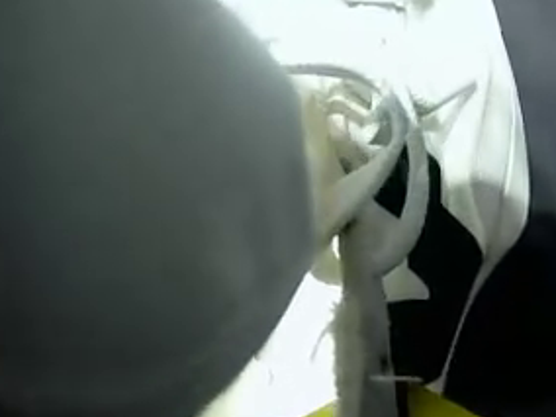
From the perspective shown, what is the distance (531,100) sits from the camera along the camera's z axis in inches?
5.14

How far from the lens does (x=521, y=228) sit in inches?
5.04

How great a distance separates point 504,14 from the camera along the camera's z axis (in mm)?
138

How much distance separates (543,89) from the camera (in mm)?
129

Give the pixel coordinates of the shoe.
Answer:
(408, 36)

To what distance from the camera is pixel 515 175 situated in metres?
0.126

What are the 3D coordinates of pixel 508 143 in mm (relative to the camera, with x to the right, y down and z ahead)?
(78, -24, 126)

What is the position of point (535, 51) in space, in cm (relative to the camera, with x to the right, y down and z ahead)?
(9.6, -6.4, 13.1)

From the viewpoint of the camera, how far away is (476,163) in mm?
126

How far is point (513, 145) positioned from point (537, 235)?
34mm

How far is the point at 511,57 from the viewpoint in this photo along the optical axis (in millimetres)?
135

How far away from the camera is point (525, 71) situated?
0.434 feet
